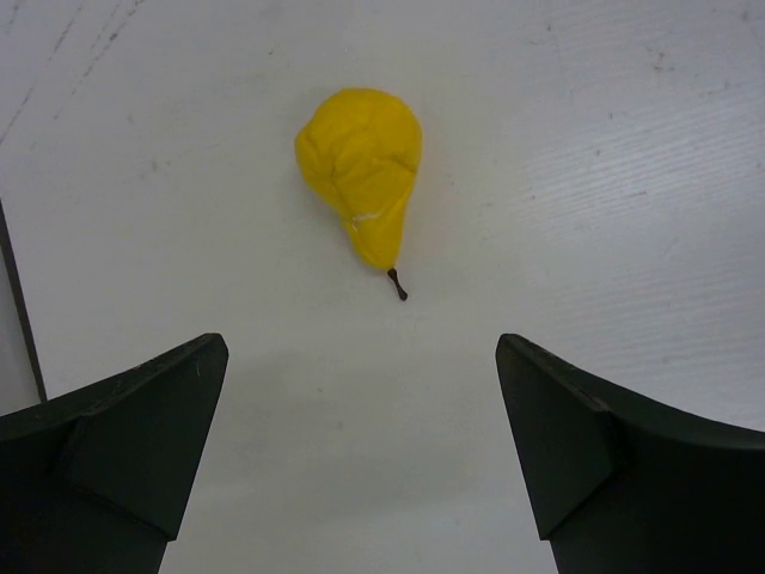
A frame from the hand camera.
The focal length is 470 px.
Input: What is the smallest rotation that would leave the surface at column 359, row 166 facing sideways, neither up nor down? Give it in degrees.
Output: 66
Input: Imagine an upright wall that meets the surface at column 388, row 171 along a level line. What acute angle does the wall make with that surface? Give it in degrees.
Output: 39
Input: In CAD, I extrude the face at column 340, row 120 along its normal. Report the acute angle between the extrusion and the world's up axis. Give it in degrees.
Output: 18
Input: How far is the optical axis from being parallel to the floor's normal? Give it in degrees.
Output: 11
